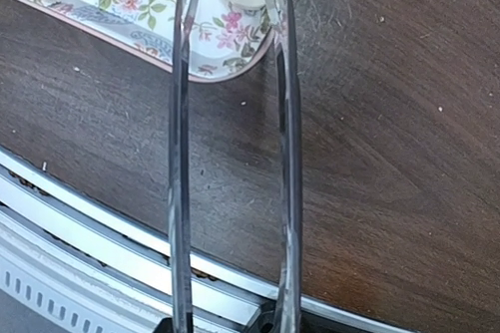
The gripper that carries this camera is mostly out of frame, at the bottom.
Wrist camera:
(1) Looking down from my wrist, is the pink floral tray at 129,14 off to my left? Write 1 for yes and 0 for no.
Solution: 1
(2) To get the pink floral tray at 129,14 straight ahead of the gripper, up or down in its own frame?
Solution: up
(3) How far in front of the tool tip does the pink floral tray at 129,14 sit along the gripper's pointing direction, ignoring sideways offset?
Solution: 4.7 in
